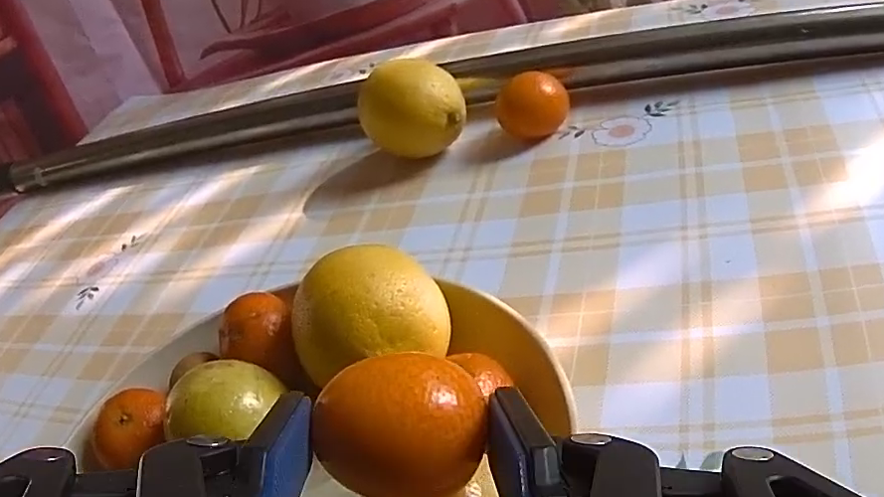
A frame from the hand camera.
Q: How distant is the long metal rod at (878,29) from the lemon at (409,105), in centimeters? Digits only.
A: 26.7
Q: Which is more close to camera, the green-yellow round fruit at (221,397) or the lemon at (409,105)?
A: green-yellow round fruit
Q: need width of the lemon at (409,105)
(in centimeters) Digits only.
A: 6.0
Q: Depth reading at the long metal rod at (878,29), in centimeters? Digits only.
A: 33.6
